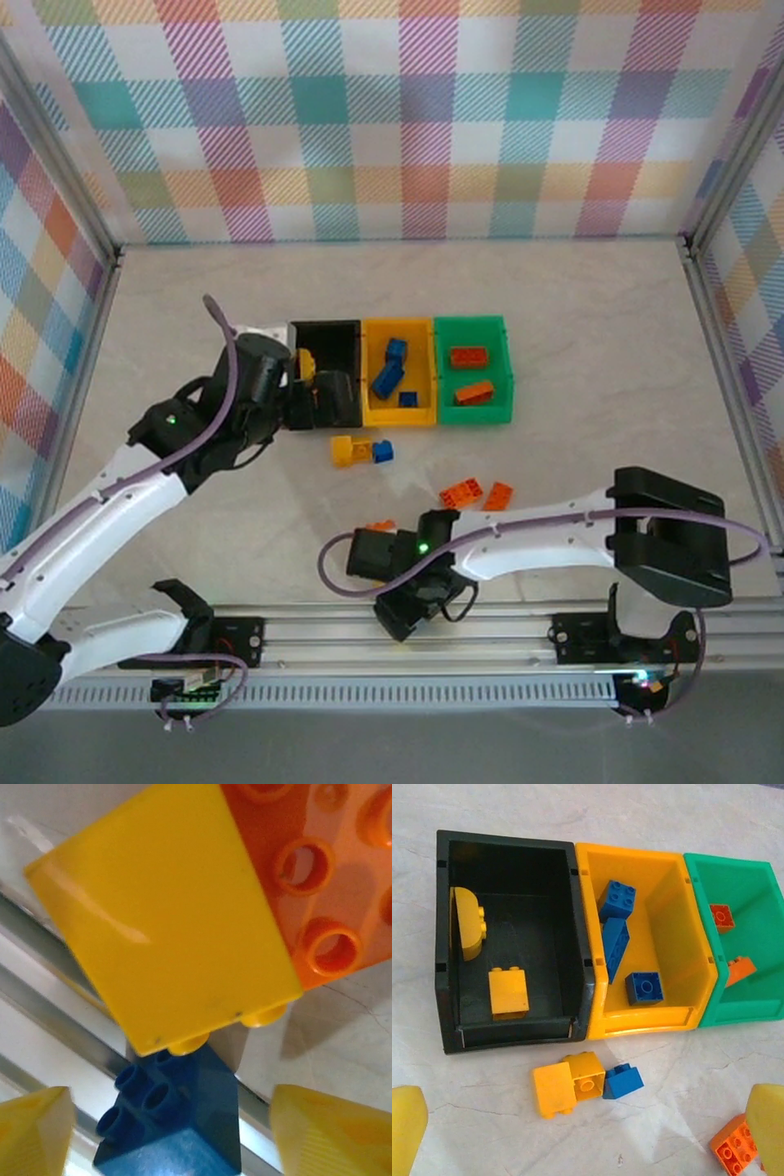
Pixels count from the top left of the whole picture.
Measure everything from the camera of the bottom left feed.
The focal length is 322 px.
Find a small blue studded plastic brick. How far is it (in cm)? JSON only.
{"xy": [167, 1115], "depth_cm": 7.4}
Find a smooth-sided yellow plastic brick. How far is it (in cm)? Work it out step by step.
Position in the image: (162, 923)
Endpoints: (111, 813), (239, 1020)
Size in the image = sqrt((239 - 111)^2 + (1020 - 813)^2) = 243 px
Physical size: about 3.8 cm
Depth = focal length * physical size / size in the image = 322 * 3.8 / 243 = 5.0 cm
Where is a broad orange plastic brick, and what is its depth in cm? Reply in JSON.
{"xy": [341, 875], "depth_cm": 5.5}
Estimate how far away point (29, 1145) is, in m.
0.07
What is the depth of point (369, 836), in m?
0.05
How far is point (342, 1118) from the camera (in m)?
0.07
